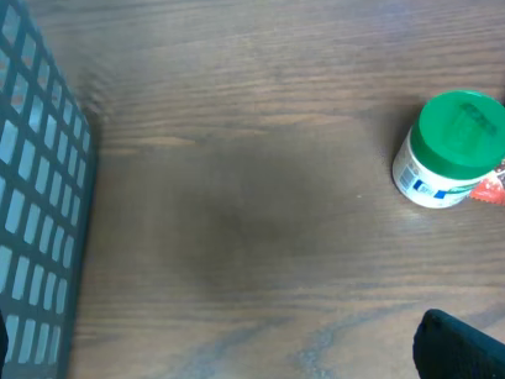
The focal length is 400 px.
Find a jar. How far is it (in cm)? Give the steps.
Position in the image: (457, 145)
Edges: (403, 193), (495, 100)
Size in pixels = sqrt((495 - 403)^2 + (193 - 100)^2) = 131 px
Actual size ≈ 9.9 cm
Depth = focal length * actual size / size in pixels = 400 * 9.9 / 131 = 30.2 cm
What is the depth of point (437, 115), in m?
0.30
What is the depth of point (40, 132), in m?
0.28
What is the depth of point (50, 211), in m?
0.29
